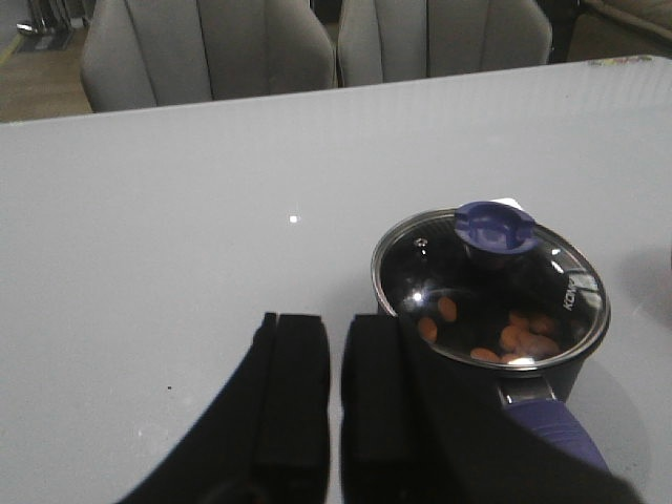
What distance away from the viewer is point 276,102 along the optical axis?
86.1 centimetres

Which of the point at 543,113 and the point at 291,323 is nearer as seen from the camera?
the point at 291,323

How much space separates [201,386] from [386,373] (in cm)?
36.0

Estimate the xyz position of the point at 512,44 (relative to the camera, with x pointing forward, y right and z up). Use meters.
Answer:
(1.156, 0.392, 0.410)

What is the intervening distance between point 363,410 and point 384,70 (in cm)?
116.8

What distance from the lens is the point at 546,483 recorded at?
0.064 meters

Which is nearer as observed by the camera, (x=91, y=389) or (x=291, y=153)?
(x=91, y=389)

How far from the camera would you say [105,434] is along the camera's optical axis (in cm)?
38.8

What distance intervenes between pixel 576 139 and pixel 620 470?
51.6 cm

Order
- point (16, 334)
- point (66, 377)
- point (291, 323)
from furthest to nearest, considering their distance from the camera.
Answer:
point (16, 334)
point (66, 377)
point (291, 323)

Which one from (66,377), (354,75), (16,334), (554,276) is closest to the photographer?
(554,276)

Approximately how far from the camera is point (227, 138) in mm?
764

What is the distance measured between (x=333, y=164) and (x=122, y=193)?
0.274 m

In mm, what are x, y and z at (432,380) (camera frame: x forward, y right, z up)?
(87, 16, -26)

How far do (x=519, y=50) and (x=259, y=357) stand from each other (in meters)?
1.211

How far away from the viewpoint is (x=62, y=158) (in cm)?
71.6

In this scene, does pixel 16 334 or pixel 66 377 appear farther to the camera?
pixel 16 334

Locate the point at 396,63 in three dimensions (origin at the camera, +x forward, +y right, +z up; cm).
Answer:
(118.9, 13.7, 38.0)

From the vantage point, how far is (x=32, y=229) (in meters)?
0.592

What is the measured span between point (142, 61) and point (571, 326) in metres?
0.951

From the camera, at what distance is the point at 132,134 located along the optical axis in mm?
771

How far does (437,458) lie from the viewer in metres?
0.072

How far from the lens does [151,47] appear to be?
3.391 ft
